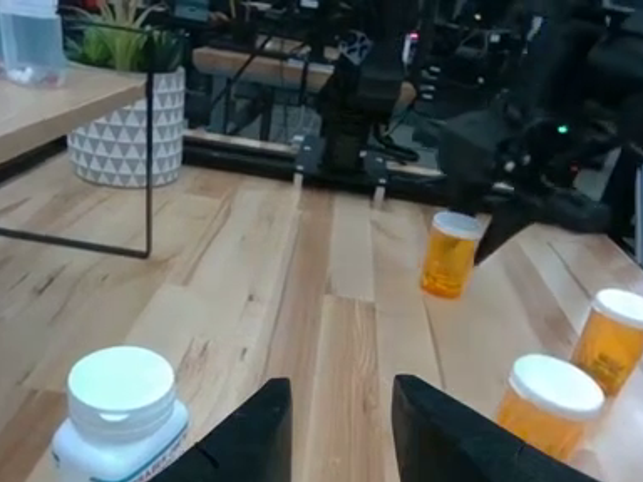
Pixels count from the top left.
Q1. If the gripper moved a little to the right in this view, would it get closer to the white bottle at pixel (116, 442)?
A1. no

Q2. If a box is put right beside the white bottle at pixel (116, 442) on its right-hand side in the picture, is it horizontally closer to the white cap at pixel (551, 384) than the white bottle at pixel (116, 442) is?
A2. yes

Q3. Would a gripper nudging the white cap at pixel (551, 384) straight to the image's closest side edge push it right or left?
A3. right

